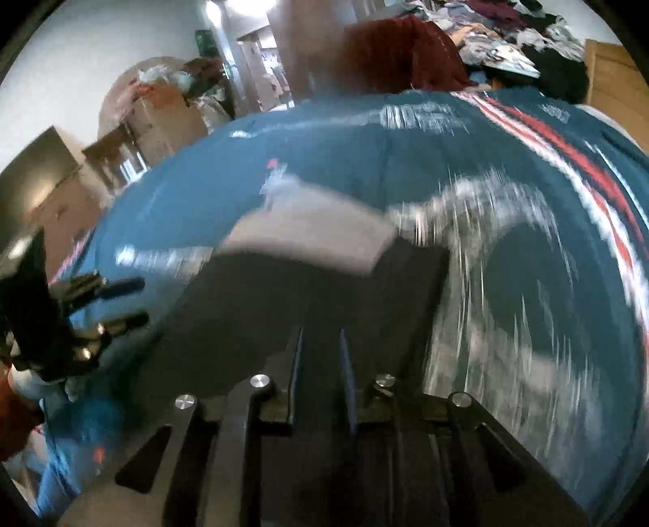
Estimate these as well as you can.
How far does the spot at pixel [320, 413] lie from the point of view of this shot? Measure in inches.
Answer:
Roughly 5.4 inches.
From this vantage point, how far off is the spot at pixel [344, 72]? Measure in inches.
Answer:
Looks like 38.0 inches.
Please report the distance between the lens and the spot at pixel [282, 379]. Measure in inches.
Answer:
About 3.3 inches.
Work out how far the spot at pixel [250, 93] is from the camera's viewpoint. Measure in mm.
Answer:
Approximately 1781 millimetres.
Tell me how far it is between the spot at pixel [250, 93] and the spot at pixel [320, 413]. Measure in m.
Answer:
It's about 2.471 metres.
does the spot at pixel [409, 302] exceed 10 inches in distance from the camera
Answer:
no
